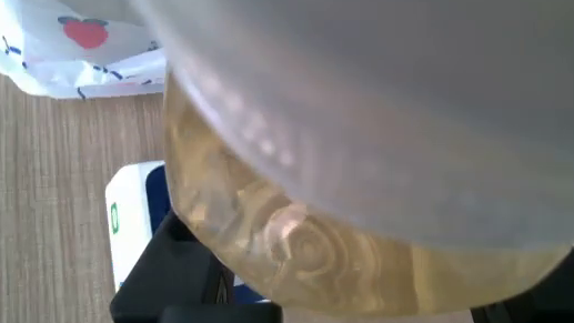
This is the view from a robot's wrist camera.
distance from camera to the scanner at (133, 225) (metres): 0.186
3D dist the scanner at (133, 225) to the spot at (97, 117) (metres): 0.098
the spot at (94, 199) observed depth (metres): 0.228
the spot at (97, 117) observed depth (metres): 0.245
